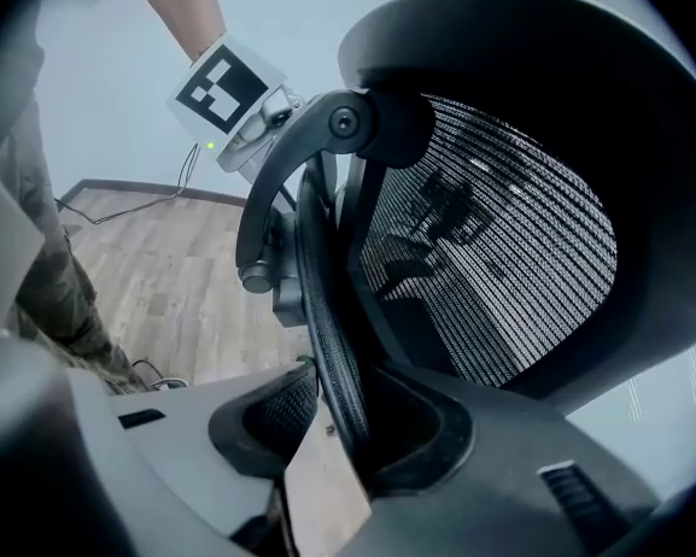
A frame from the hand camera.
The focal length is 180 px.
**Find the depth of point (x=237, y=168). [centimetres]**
about 15.5 centimetres

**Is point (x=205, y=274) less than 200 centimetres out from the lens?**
yep

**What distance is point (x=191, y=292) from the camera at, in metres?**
about 0.831 metres

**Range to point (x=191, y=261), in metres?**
about 0.933 metres

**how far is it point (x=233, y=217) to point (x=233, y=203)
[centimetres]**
about 20.1 centimetres

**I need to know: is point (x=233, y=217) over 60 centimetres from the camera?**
yep

